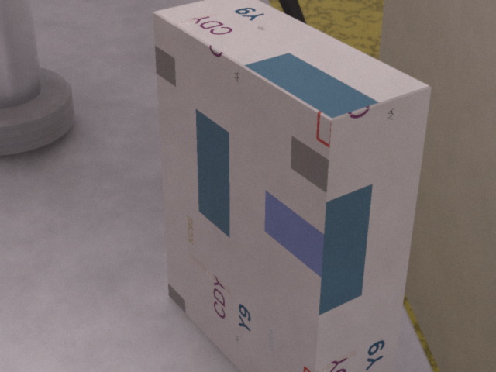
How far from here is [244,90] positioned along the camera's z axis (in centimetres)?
41.9

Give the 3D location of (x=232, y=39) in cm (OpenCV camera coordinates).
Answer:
(-0.8, -7.6, 44.2)

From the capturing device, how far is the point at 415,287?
5.035 feet

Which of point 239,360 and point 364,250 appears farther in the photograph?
point 239,360

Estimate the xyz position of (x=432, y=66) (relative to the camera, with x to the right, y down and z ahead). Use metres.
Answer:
(0.295, -0.191, 1.364)

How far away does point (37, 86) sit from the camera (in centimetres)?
76.2

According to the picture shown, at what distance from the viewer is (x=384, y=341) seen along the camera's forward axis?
1.544ft

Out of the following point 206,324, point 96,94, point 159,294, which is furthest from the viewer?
point 96,94

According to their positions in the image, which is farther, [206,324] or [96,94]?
[96,94]

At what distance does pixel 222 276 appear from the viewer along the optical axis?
1.651ft

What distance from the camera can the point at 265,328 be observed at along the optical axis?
1.567 feet

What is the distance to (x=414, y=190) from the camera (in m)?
0.424

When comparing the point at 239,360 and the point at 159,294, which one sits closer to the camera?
the point at 239,360

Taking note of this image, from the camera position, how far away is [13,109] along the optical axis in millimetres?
742

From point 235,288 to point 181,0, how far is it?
25.89 inches

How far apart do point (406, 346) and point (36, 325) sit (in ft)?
0.784

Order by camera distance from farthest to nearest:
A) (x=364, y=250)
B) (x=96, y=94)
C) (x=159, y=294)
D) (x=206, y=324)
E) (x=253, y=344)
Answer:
1. (x=96, y=94)
2. (x=159, y=294)
3. (x=206, y=324)
4. (x=253, y=344)
5. (x=364, y=250)

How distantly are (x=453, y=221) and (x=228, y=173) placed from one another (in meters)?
0.919

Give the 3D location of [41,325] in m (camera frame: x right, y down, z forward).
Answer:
(-0.135, 0.091, 0.558)

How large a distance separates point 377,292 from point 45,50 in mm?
608

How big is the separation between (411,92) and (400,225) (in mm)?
75

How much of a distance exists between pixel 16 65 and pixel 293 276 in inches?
15.71

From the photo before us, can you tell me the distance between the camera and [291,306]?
0.446 m
